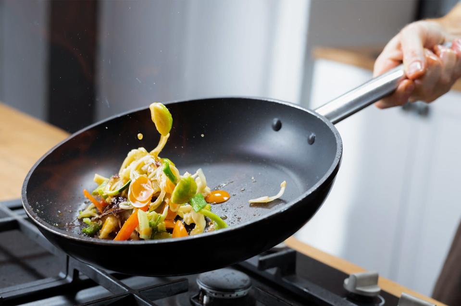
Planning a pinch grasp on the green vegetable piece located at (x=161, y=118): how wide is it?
The green vegetable piece located at (x=161, y=118): about 17 millimetres.

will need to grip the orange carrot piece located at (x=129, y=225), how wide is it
10 millimetres wide.

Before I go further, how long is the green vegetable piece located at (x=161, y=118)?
My estimate is 30 millimetres.

